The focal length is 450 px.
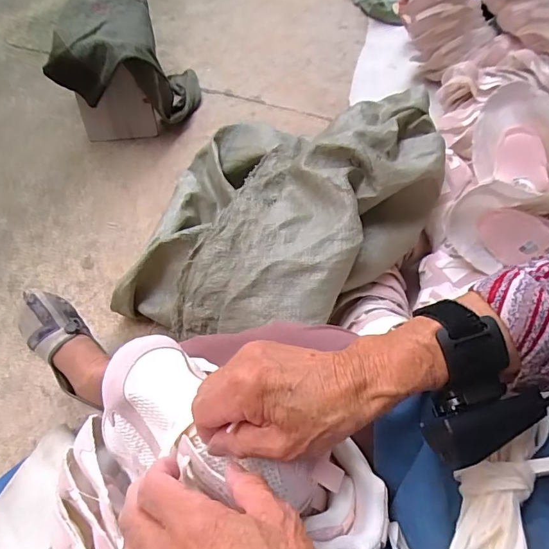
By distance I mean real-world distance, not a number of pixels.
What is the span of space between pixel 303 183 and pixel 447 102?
0.670 metres

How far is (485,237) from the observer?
701 millimetres

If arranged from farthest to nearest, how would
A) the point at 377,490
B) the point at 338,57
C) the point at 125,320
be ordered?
1. the point at 338,57
2. the point at 125,320
3. the point at 377,490

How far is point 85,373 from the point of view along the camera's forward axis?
624 millimetres

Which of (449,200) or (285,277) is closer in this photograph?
(285,277)

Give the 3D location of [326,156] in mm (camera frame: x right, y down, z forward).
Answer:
(79, -180, 686)

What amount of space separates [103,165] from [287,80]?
26.02 inches

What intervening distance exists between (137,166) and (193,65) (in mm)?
568

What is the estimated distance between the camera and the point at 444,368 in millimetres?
259

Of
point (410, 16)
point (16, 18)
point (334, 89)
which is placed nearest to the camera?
point (410, 16)

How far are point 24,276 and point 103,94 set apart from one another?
497 millimetres

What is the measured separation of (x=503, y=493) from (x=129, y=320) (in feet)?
2.180

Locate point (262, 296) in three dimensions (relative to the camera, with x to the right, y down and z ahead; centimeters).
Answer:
(-1.7, 3.1, 61.4)

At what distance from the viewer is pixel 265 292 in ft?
2.012

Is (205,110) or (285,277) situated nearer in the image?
(285,277)

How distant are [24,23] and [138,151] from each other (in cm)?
127.8

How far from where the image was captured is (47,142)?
4.059 feet

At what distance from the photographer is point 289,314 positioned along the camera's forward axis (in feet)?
1.982

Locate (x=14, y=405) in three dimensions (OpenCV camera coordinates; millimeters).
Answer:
(-434, 218, 723)

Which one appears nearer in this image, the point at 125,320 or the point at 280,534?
the point at 280,534

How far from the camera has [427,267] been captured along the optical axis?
0.757 m

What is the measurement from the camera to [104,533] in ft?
1.270

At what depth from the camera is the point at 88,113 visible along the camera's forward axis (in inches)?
44.76
